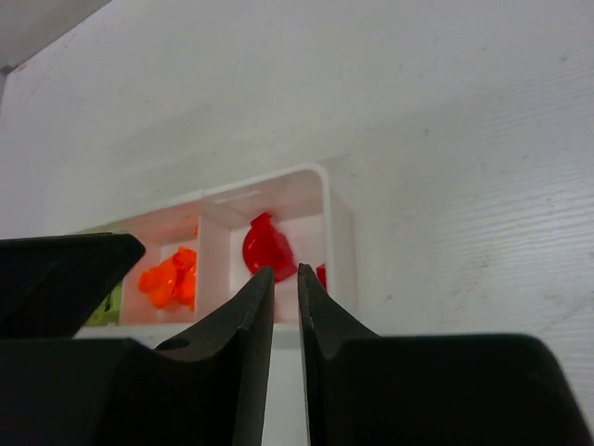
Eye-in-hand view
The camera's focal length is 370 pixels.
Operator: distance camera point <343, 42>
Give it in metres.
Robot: I'd estimate 0.306 m.
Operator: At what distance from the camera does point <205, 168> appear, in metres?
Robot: 0.355 m or so.
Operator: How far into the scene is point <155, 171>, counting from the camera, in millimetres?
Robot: Around 394 mm.
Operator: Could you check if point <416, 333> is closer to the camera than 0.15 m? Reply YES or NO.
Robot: NO
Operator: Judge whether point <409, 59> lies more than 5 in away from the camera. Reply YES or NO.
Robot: YES
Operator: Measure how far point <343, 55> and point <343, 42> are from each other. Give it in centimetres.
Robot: Approximately 1.3 cm.
